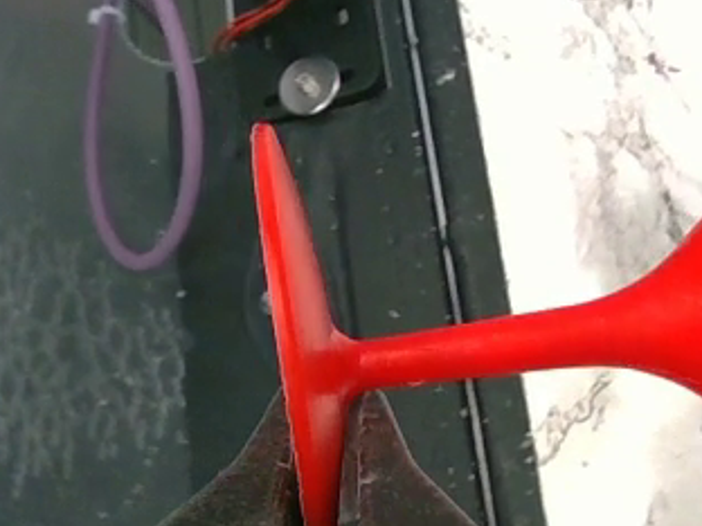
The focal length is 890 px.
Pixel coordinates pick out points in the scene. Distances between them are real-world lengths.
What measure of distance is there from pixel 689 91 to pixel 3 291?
338mm

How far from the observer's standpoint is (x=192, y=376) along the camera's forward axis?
0.39 meters

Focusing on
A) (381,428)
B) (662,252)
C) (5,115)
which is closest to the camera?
(381,428)

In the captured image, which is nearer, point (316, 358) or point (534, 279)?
point (316, 358)

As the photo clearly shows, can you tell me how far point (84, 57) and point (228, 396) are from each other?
21.3 centimetres

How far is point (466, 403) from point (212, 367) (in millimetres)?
116

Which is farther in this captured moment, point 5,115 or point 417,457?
point 5,115

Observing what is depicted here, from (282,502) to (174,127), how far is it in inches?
14.44

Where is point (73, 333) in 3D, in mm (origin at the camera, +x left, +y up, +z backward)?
(133, -34, -425)

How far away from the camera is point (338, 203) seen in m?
0.39

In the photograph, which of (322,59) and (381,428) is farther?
(322,59)

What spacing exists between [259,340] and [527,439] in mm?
123

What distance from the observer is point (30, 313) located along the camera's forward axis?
439 mm

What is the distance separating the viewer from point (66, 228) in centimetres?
44.7

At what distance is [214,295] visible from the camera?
40.0cm

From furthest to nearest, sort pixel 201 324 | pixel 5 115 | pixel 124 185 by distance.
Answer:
pixel 5 115
pixel 124 185
pixel 201 324

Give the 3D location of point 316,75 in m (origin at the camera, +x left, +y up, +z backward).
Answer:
(0.016, 0.086, -0.408)

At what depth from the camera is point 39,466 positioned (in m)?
0.41

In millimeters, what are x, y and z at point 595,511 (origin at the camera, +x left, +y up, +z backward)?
(-88, -89, -311)

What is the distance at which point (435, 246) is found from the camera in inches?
14.53

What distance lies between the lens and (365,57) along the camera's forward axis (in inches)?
15.81

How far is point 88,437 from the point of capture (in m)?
0.40

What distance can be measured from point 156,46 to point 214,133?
6.8 centimetres
